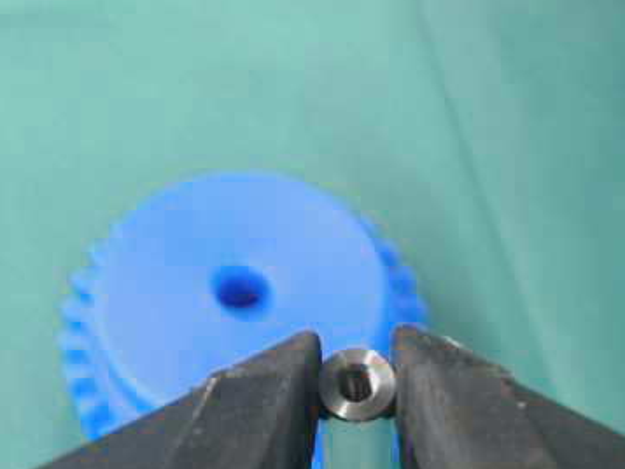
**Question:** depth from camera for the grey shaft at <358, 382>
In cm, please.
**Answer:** 16.0 cm

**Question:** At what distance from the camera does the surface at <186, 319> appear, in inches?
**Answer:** 10.1 in

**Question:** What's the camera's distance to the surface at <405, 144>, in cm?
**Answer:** 34.4 cm

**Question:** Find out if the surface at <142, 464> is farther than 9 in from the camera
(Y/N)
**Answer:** N

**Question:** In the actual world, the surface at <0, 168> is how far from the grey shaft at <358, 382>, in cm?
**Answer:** 20.7 cm

